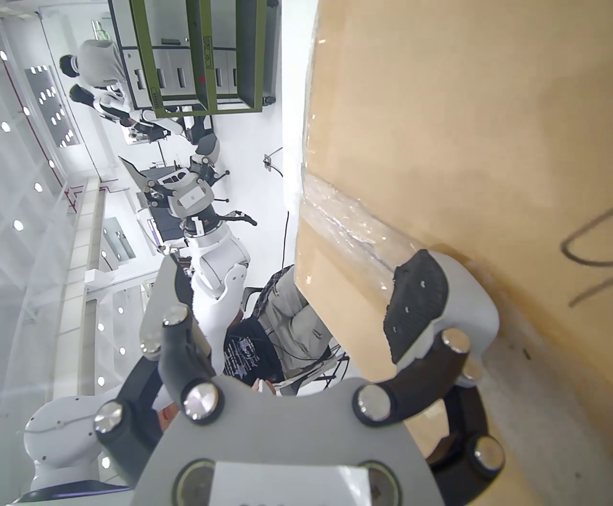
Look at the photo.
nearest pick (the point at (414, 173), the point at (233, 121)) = point at (414, 173)
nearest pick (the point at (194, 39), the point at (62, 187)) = point at (194, 39)
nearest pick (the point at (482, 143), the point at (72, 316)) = point at (482, 143)
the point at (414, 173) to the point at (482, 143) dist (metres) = 0.03
